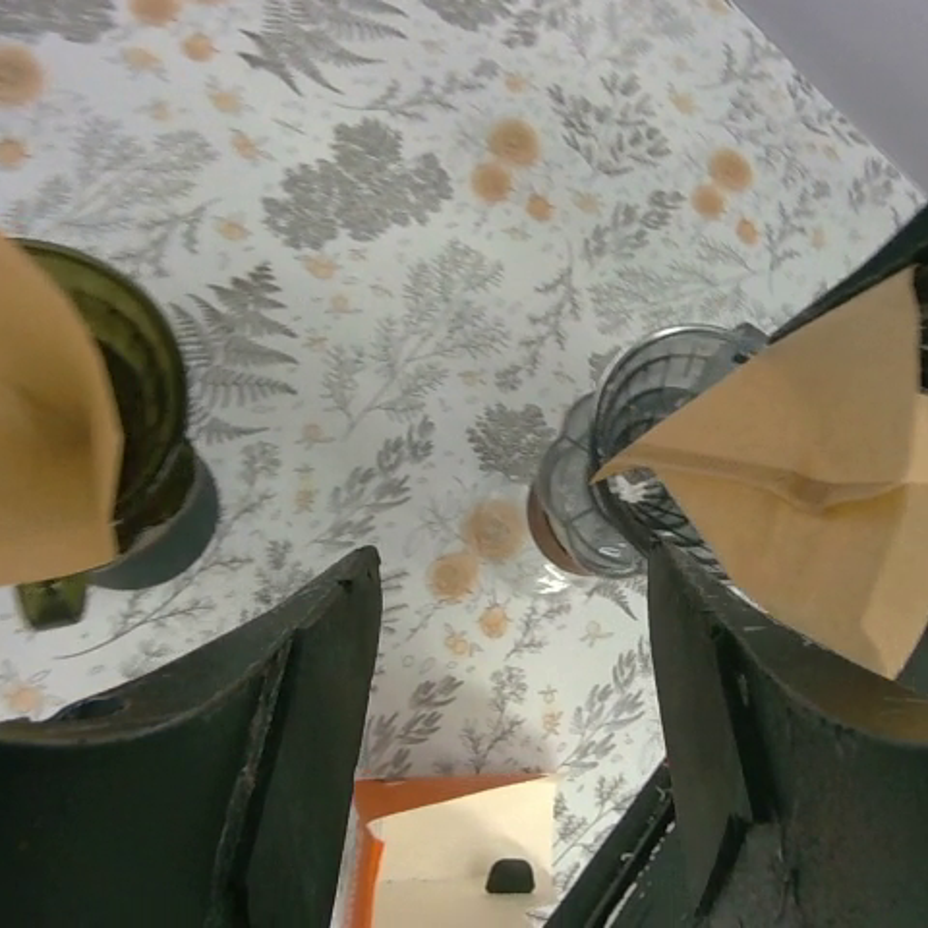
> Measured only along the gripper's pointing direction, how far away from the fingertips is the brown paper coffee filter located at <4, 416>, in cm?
10.0 cm.
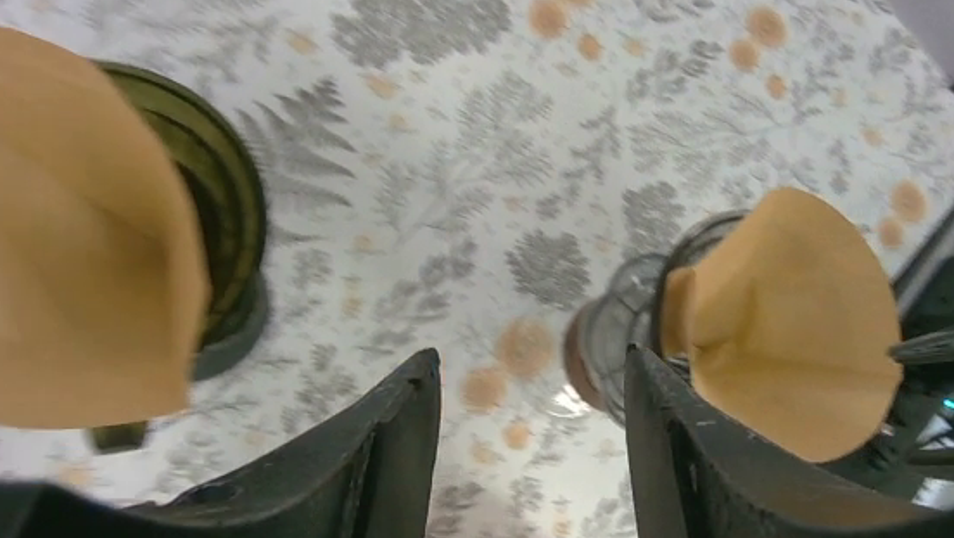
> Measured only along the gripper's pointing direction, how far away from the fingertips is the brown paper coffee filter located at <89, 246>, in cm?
8.1 cm.
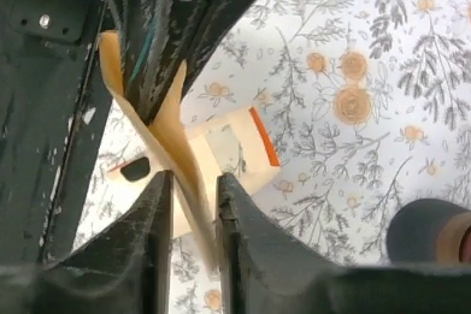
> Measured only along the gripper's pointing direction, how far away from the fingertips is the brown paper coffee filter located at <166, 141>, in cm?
0.6 cm.
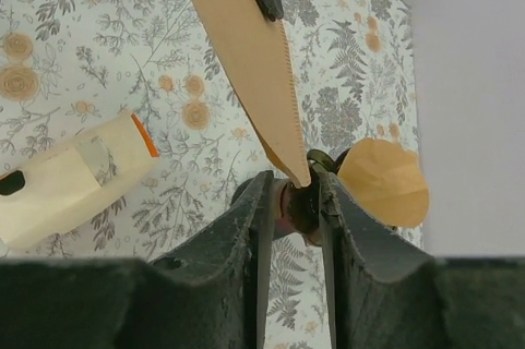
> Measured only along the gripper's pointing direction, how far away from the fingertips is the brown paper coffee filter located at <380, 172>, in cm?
17.3 cm.
